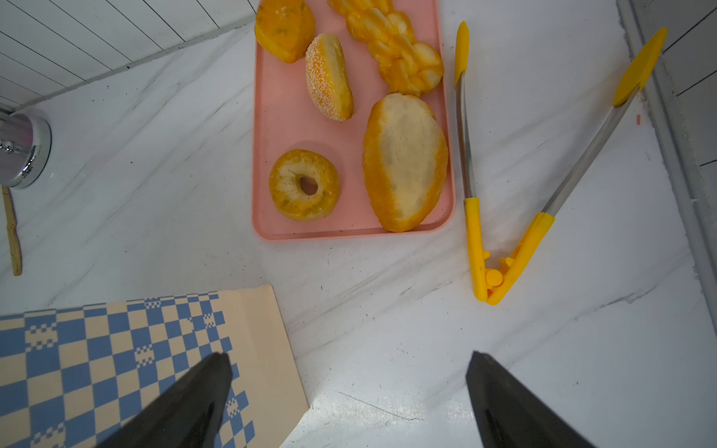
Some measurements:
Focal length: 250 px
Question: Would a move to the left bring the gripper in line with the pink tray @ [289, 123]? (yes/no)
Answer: Yes.

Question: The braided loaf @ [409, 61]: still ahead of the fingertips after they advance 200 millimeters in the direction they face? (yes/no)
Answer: Yes.

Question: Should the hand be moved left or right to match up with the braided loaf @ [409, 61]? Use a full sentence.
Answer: With respect to the fingers, the braided loaf @ [409, 61] is located on the right.

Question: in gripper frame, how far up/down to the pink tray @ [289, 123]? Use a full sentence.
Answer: In the gripper frame, the vertical correction needed to align with the pink tray @ [289, 123] is 0.047 meters up.

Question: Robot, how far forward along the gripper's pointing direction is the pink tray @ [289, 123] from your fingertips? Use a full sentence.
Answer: In the pointing direction, the distance still to close between the jaws and the pink tray @ [289, 123] is 0.328 meters.

